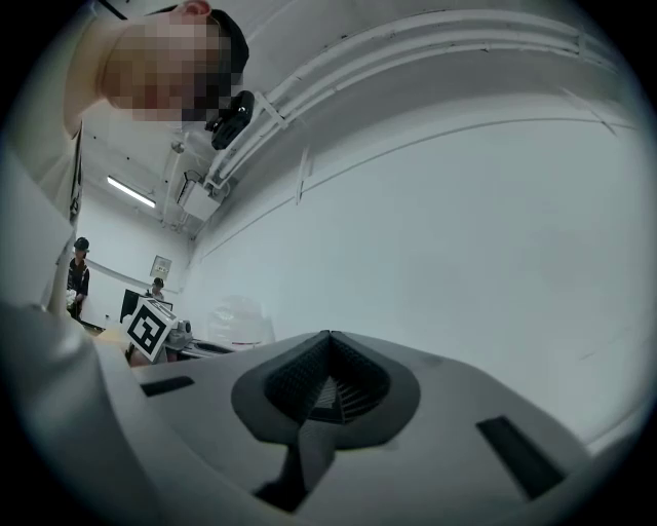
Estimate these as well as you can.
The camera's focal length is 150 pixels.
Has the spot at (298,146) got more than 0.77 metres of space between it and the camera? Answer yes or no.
Yes.
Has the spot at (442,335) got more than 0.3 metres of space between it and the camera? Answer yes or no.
Yes.
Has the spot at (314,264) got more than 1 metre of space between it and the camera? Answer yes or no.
No.
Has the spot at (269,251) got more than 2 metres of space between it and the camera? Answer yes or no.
No.
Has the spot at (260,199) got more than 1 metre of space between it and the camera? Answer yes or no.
Yes.
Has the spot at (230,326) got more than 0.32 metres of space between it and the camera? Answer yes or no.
Yes.
